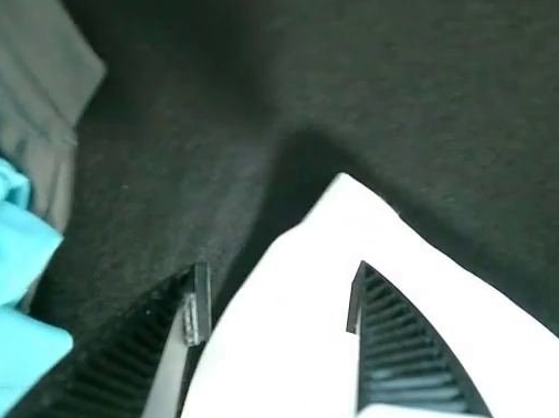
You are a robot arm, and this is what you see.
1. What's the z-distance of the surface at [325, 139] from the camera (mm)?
180
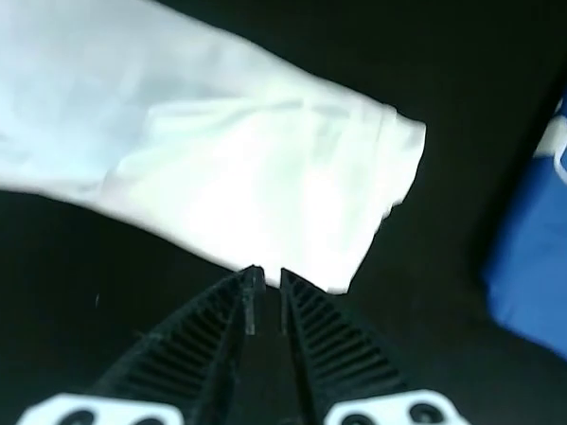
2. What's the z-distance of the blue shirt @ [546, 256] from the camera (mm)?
245
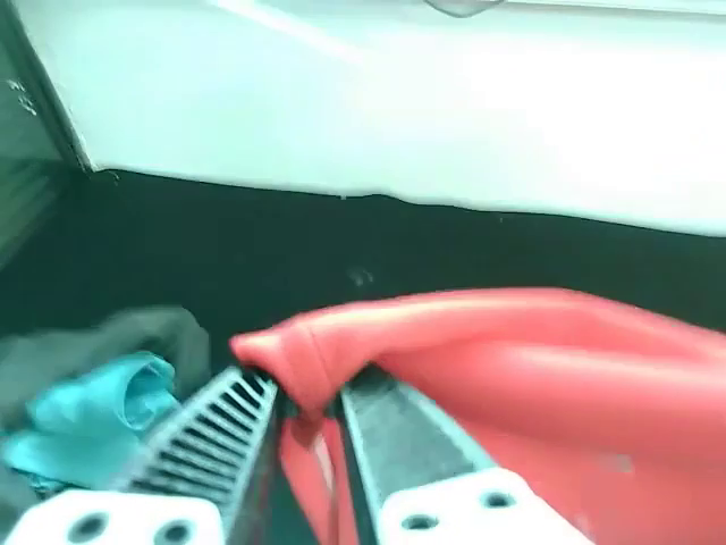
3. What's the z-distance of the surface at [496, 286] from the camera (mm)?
570
